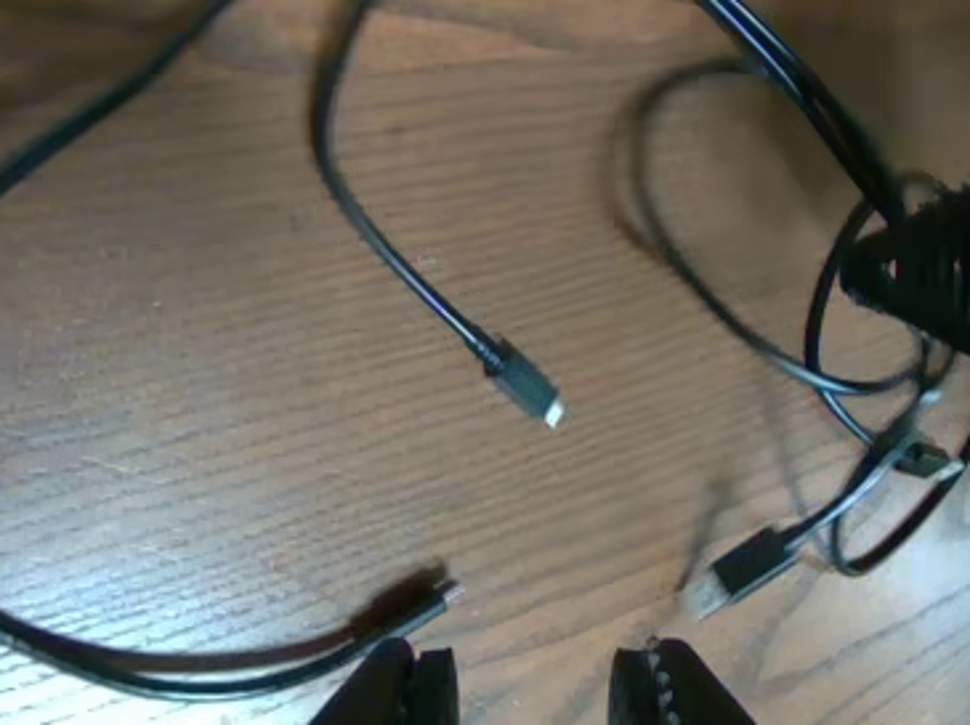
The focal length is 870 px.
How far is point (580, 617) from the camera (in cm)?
27.2
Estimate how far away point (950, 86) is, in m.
0.37
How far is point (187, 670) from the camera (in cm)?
20.7
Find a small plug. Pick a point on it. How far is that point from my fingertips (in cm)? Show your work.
Where the fingertips would meet: at (526, 688), depth ≈ 9.5 cm
Small plug: at (514, 373), depth ≈ 25.0 cm
Ahead = object depth − fingertip depth = 25.0 − 9.5 = 15.5 cm
Right of the fingertips ≈ -0.5 cm
Down from the fingertips ≈ -3.7 cm
Total distance = √(ahead² + right² + down²) = √(15.5² + (-0.5)² + (-3.7)²) = 15.9 cm
